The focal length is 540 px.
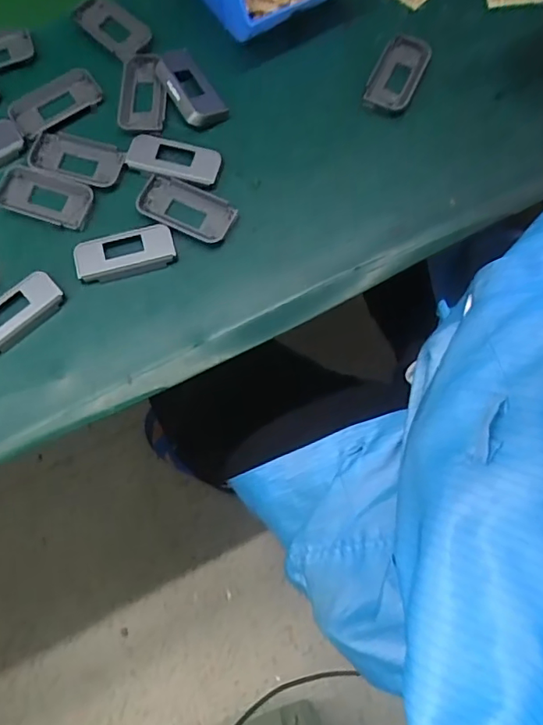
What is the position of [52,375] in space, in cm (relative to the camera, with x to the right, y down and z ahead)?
(-15.9, 0.9, 39.4)

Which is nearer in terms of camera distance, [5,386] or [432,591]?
[432,591]

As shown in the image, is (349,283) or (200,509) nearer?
(349,283)

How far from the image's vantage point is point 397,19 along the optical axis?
0.470m

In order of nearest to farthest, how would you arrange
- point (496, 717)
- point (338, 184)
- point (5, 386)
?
point (496, 717) → point (5, 386) → point (338, 184)

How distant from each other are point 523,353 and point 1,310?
0.350 metres

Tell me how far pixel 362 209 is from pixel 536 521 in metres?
0.281

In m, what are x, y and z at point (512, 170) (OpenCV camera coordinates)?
(0.192, -0.153, 0.432)

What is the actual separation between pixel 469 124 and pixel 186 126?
23.2 cm

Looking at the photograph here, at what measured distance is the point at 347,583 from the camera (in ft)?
1.510

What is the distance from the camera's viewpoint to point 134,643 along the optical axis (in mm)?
996

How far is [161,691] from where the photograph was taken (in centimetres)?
96.7

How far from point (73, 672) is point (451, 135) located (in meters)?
1.051

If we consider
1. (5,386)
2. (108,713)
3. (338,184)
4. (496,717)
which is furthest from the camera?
(108,713)

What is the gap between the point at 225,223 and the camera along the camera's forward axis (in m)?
0.418

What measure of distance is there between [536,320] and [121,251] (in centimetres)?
29.2

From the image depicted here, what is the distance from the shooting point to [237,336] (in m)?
0.402

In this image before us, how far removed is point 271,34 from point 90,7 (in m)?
0.166

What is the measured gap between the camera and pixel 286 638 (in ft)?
3.152

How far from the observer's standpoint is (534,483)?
0.744ft

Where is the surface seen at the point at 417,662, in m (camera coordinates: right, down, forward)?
(0.064, 0.131, 0.237)

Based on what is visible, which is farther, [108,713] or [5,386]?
[108,713]

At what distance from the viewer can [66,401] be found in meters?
0.390
